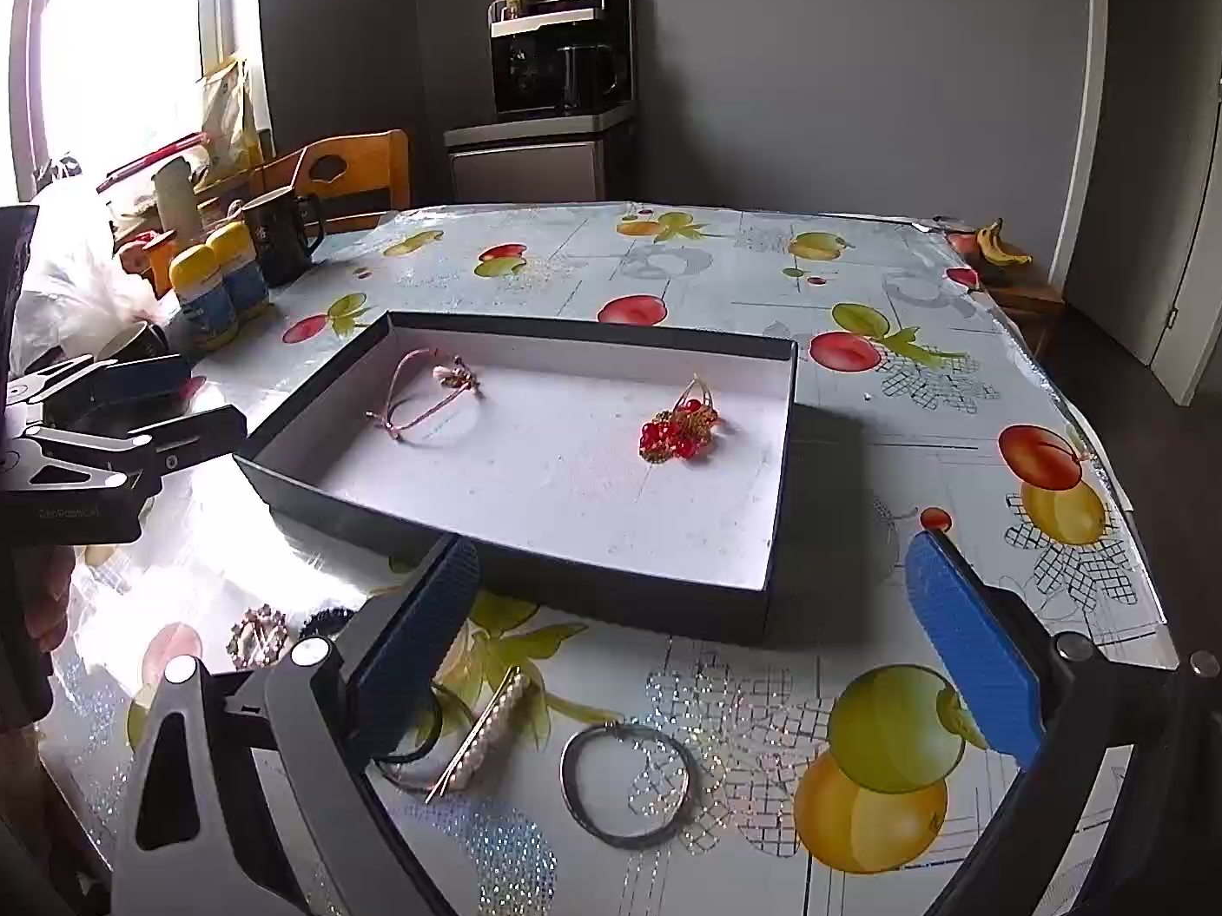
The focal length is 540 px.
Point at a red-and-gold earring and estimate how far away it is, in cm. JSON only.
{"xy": [681, 431], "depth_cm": 28.4}
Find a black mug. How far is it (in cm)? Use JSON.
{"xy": [275, 223], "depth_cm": 49.7}
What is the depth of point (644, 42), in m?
1.204
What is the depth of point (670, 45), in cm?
119.9
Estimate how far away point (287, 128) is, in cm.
87.7
